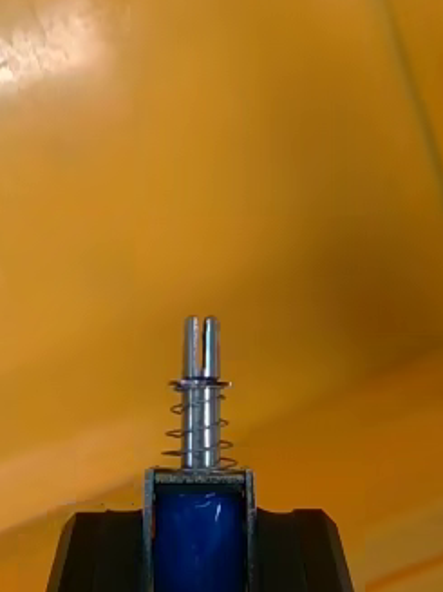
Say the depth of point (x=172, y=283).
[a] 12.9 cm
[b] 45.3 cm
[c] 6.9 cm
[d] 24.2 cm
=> d
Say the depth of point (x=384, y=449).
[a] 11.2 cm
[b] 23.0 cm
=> b
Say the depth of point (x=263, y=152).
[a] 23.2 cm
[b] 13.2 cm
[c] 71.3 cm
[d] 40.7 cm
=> a
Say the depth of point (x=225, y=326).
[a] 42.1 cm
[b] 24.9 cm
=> b
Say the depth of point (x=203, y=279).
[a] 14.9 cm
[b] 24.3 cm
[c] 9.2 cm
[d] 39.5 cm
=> b
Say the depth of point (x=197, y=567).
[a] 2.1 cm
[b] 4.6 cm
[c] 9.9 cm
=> c
